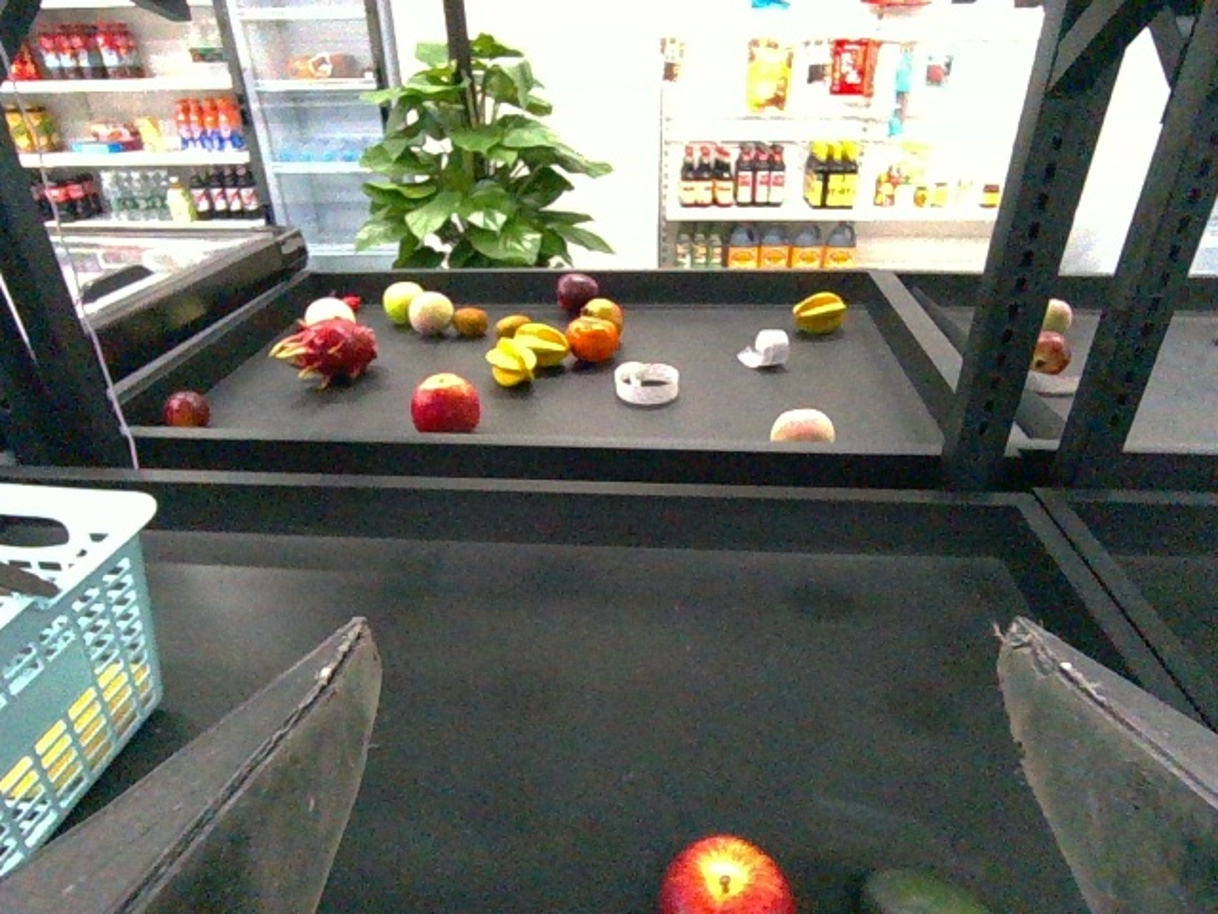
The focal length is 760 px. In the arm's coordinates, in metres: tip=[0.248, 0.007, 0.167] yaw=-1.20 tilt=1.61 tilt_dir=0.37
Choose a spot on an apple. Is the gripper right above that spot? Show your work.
Apple: at (727, 880)
Where the gripper would land: below the picture
Offset right in the picture ≈ 0.049 m
Offset up in the picture ≈ 0.199 m
Picture right, in the arm's axes = (cos(yaw), sin(yaw)) = (cos(-1.20), sin(-1.20)) = (0.362, -0.932)
Picture up, in the arm's axes = (-sin(yaw), cos(yaw)) = (0.932, 0.362)
Move = offset right × picture right + offset up × picture up = 0.049 × (0.362, -0.932) + 0.199 × (0.932, 0.362) = (0.203, 0.026) m
New position = tip + move = (0.248, 0.007) + (0.203, 0.026) = (0.451, 0.033) m
Length of the move = √(0.203² + 0.026²) = 0.205 m
Lined up (within 0.02 m)? 0.205 ≥ 0.02, so no
